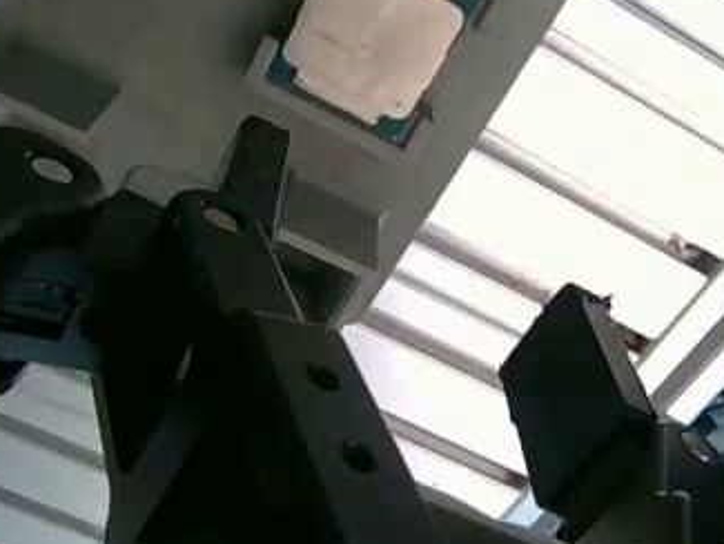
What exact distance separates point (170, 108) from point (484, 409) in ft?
0.54

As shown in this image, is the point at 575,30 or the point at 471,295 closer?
the point at 575,30

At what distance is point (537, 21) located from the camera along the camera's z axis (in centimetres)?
26.6

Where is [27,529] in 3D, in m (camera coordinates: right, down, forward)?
(-0.148, 0.114, 0.386)

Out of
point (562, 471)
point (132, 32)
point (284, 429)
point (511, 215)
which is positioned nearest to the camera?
point (284, 429)

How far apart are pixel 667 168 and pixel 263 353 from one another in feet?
0.80

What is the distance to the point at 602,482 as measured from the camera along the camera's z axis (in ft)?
0.40

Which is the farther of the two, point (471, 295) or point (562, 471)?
point (471, 295)

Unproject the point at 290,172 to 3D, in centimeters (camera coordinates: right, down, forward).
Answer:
(-2.3, -3.3, 29.1)

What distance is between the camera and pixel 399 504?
0.07 meters

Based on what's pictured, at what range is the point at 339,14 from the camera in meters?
0.25

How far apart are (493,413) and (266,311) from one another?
26.5 centimetres

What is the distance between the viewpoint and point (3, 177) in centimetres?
9.8

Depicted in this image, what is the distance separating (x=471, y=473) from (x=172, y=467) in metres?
0.28

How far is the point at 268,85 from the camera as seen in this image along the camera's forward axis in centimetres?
26.6

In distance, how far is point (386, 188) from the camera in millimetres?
295

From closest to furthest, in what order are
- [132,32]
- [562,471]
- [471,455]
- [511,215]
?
[562,471], [132,32], [511,215], [471,455]

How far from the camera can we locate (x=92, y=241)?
4.05 inches

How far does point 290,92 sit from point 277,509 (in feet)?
0.68

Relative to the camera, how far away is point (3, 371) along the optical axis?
3.86 inches

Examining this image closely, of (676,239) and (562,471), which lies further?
(676,239)

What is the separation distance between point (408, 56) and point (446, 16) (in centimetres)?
1.6

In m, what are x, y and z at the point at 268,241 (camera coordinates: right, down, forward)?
(-0.012, -0.004, 0.111)
